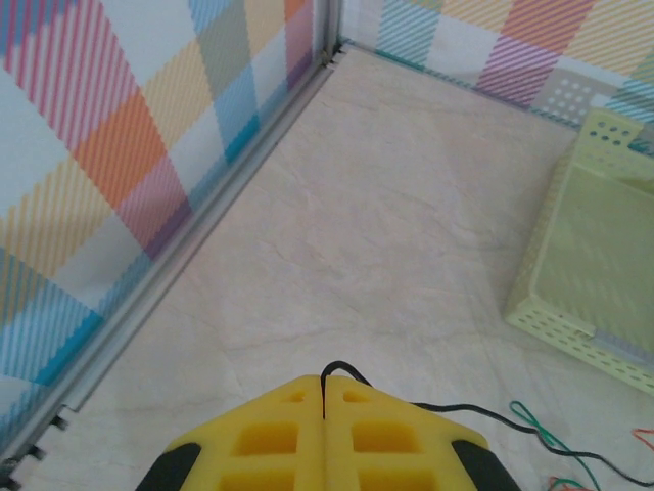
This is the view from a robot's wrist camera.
<question>what depth is the point at (262, 55) at</question>
<answer>53.2 cm</answer>
<question>Is the distance from the camera to the point at (106, 82) greater than the distance to the point at (559, 165)? Reply YES or NO.</question>
<answer>NO</answer>
<question>Checking: how far is the point at (106, 82) from the point at (262, 55)?</question>
<answer>25.7 cm</answer>
